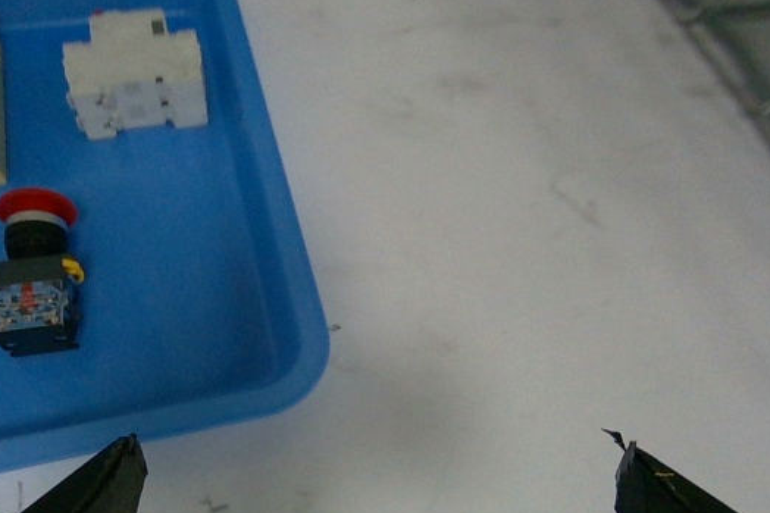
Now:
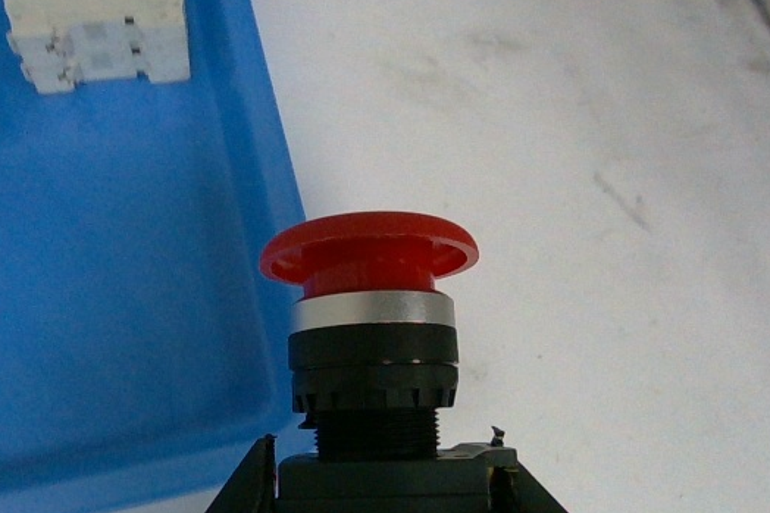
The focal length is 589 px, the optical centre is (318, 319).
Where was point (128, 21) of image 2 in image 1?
[158, 80]
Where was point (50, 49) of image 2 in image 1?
[99, 104]
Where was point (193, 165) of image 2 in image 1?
[210, 189]
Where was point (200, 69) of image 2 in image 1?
[216, 115]
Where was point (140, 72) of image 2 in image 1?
[168, 120]
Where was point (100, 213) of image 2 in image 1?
[137, 228]
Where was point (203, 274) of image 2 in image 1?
[219, 271]
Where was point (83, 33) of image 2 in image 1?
[123, 90]
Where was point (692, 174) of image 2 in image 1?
[639, 181]
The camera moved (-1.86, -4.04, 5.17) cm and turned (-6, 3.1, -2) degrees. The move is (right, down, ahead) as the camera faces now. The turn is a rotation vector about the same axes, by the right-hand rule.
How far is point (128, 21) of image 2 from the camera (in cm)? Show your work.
Match in image 1: (158, 80)
Lens distortion: small
With the camera's turn undone = (158, 80) rotated by (6, -3.1, 2) degrees = (124, -7)
Disparity in y = -7 − 21 = -28 px
Pixels from centre = -7 − 319 = -326 px
Depth = (focal length × move down − pixels from centre × move ahead) ÷ disparity = (589 × (-4.04) − (-326) × 5.17) ÷ (-28) = (-2379.56 − (-1685.42)) ÷ (-28) = -694.14 ÷ (-28) = 24.8 cm
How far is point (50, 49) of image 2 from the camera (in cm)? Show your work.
Match in image 1: (99, 104)
Lens distortion: small
With the camera's turn undone = (99, 104) rotated by (6, -3.1, 2) degrees = (60, 16)
Disparity in y = 16 − 49 = -33 px
Pixels from centre = 16 − 319 = -303 px
Depth = (focal length × move down − pixels from centre × move ahead) ÷ disparity = (589 × (-4.04) − (-303) × 5.17) ÷ (-33) = (-2379.56 − (-1566.51)) ÷ (-33) = -813.05 ÷ (-33) = 24.6 cm
